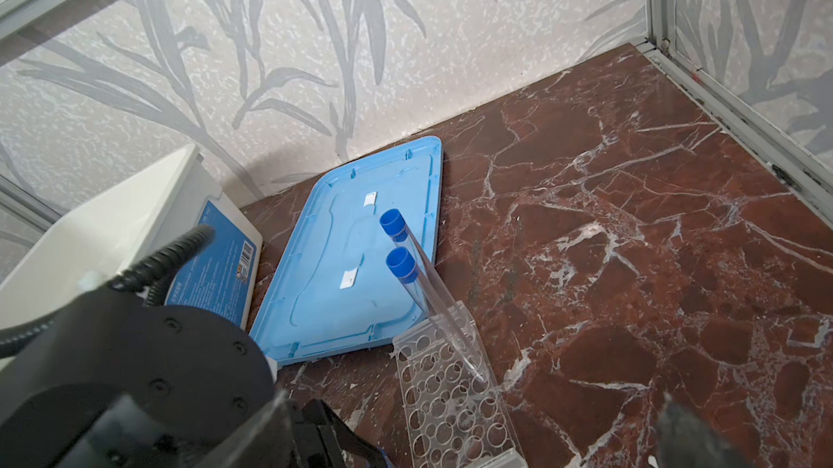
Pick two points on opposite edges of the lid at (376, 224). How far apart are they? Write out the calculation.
Physical span: about 34.2 cm
Edges: (320, 357), (413, 140)
Span in the image = sqrt((413 - 320)^2 + (357 - 140)^2) = 236 px
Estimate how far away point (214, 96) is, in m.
0.652
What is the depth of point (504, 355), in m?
0.341
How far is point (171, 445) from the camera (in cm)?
11.4
